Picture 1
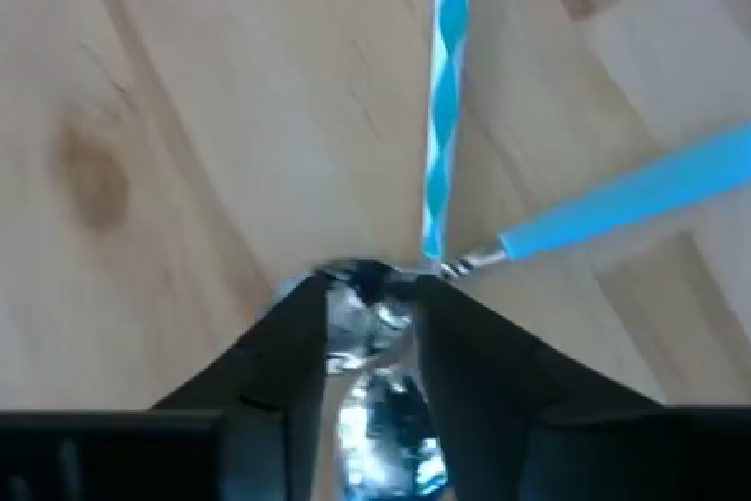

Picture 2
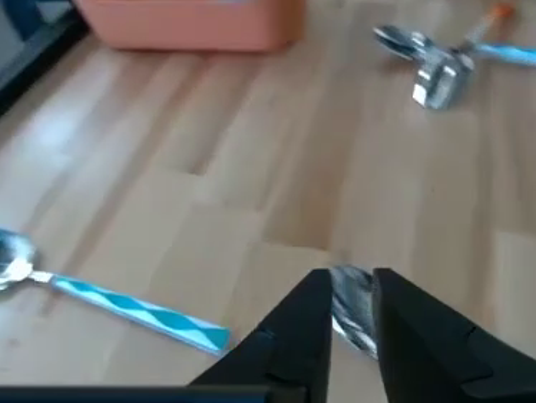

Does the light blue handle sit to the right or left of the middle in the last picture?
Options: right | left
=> left
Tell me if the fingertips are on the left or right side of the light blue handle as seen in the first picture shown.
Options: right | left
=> left
